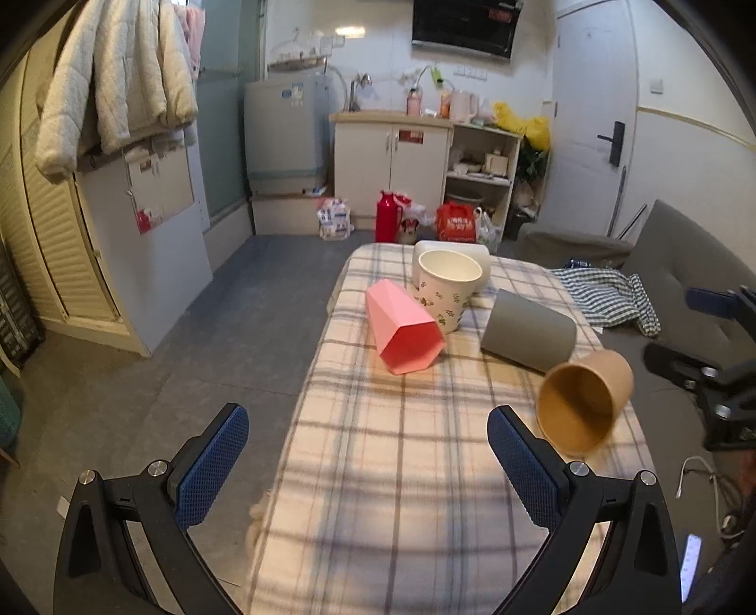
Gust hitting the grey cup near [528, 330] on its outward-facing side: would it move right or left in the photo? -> Left
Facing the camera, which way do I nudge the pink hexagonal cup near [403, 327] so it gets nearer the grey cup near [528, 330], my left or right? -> Left
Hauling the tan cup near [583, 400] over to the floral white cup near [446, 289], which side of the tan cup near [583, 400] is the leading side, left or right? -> Left
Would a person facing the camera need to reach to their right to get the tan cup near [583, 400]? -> No
